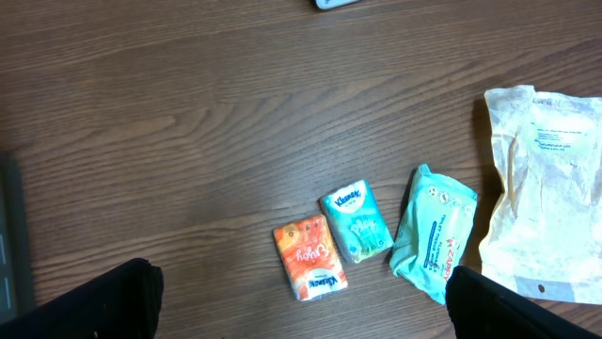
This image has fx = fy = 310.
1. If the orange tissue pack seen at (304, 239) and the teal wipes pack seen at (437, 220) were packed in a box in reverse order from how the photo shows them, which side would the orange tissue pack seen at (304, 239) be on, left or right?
right
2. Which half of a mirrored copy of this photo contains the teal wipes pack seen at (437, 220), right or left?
left
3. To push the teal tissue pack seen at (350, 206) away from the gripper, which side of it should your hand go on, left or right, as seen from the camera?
left
